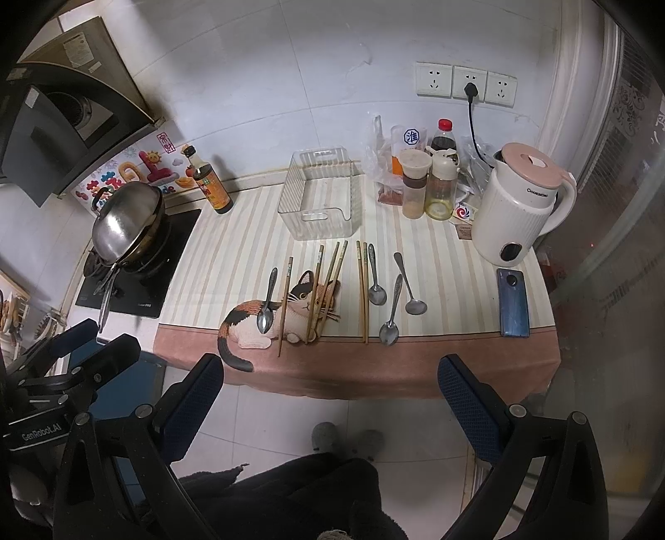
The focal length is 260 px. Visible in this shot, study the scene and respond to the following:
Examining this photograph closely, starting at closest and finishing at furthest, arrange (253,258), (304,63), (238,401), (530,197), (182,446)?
(182,446)
(530,197)
(304,63)
(253,258)
(238,401)

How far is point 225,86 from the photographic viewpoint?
0.47 meters

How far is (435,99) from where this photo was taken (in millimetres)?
469

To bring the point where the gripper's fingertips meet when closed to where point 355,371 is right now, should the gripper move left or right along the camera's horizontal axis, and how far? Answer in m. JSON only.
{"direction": "right", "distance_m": 0.045}

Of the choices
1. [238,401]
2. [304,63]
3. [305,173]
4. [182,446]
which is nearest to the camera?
[182,446]

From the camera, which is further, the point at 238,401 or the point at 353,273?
the point at 238,401

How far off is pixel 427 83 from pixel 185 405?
683mm

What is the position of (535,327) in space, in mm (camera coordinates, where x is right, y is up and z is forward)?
(442, -100, 414)

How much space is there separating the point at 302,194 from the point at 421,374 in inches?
22.52

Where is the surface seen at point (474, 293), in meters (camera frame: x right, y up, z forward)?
(0.305, -0.024, 0.484)

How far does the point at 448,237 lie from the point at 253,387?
1.996 ft

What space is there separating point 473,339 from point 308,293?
361mm

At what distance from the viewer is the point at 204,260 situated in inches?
26.33

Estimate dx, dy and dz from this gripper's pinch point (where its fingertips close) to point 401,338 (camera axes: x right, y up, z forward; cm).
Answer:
(13.5, -7.3, 34.3)

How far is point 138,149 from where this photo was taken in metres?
0.61

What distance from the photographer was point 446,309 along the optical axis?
481mm

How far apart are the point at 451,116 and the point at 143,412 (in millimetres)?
743

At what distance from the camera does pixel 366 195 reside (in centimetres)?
67.1

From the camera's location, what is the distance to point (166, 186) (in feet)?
2.57

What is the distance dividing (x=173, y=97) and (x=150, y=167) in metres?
0.32

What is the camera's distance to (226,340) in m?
0.54

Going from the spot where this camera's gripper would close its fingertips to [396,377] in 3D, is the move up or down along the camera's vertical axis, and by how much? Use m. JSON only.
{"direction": "down", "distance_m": 0.141}

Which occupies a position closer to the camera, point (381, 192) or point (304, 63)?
point (304, 63)

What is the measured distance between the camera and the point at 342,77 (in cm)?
45.7

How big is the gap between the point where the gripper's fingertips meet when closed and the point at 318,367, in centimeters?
36.9

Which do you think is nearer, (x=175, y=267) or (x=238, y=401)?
(x=175, y=267)

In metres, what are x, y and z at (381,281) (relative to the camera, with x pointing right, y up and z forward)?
(0.109, 0.001, 0.540)
